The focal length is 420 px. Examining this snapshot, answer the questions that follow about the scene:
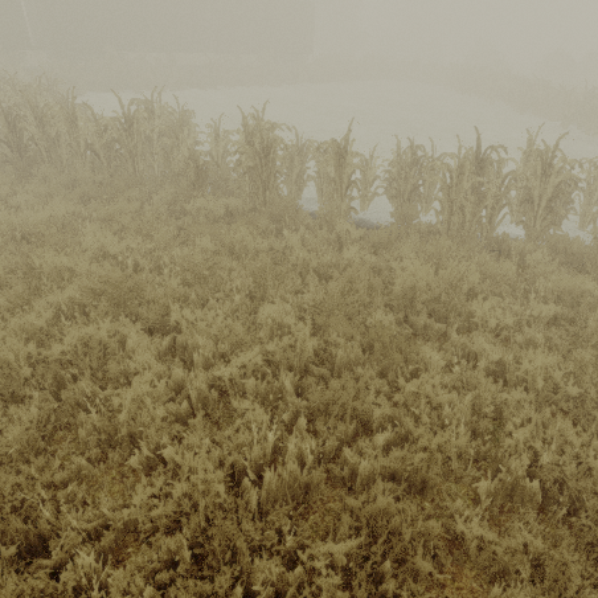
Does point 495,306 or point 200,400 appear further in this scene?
point 495,306

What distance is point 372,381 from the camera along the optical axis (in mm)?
4187

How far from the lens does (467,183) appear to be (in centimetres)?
655

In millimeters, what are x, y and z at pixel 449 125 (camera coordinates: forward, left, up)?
(18881, -7233, 8378)

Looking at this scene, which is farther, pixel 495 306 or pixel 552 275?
pixel 552 275

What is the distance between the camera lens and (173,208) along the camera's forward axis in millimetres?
8041

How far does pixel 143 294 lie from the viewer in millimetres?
5094

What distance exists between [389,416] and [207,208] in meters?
4.86

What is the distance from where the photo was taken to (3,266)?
5864mm

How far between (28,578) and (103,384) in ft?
5.86

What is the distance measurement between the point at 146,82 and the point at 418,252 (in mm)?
22633

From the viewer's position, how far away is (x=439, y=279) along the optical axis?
5.31 meters

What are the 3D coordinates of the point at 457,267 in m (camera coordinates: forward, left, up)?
(5.54, -2.16, 0.44)

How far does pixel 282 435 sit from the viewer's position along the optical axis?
404 cm

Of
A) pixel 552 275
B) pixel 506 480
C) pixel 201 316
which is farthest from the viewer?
pixel 552 275

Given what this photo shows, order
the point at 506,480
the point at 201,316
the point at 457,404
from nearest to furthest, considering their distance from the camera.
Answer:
the point at 506,480 → the point at 457,404 → the point at 201,316

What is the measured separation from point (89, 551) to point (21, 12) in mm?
26664

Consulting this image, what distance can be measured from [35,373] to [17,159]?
7.10 metres

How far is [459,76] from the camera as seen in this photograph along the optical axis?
2781 cm

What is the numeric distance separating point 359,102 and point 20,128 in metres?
20.1

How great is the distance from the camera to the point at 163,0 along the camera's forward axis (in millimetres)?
24151

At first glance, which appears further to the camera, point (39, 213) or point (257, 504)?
point (39, 213)

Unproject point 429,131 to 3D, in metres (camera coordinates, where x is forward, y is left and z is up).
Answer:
(17.72, -5.86, 7.52)
